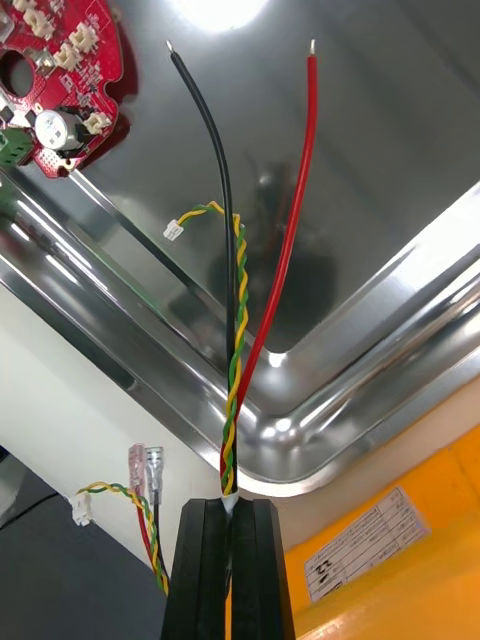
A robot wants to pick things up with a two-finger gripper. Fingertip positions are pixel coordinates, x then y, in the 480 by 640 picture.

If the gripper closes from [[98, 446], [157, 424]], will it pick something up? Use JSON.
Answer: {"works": false, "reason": "misses"}

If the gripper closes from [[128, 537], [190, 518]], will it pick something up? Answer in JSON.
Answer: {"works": true}

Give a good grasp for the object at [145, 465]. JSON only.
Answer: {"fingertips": [[116, 532], [181, 500]]}

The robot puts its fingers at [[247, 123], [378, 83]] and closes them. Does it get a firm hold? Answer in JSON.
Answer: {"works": true}

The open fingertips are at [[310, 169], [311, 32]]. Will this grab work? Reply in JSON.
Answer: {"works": false, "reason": "slips"}

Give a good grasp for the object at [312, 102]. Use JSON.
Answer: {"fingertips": [[279, 102], [342, 102]]}

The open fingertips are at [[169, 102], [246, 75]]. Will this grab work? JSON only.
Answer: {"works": false, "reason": "misses"}

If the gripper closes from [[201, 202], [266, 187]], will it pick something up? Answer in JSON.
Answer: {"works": true}

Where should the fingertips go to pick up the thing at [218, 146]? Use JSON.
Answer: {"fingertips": [[174, 185], [274, 141]]}

